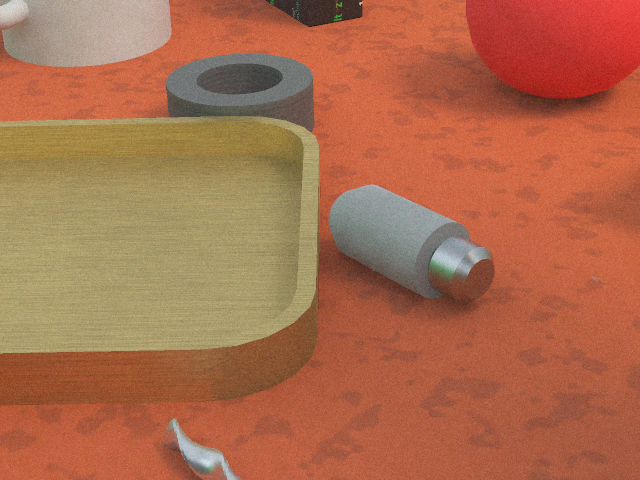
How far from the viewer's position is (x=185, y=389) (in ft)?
1.004

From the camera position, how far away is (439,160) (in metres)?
0.431

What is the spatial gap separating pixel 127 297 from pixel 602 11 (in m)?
0.203

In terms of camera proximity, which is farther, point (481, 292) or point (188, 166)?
point (188, 166)

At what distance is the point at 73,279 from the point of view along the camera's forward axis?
358mm

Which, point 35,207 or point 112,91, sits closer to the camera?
point 35,207

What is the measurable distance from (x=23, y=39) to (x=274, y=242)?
0.209 meters

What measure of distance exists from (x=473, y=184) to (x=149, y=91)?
0.153 metres

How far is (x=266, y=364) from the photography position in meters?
0.308

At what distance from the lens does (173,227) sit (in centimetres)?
38.5

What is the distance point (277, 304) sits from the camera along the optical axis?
0.342 meters

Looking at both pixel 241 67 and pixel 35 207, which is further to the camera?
pixel 241 67

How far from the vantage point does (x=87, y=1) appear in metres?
0.513

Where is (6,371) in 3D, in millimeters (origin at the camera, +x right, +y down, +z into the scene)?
(-77, 32, 304)

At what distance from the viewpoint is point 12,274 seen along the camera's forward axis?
1.186 ft

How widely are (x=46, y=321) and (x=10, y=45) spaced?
0.234 meters

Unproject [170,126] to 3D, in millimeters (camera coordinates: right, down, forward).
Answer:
(-52, -39, 428)
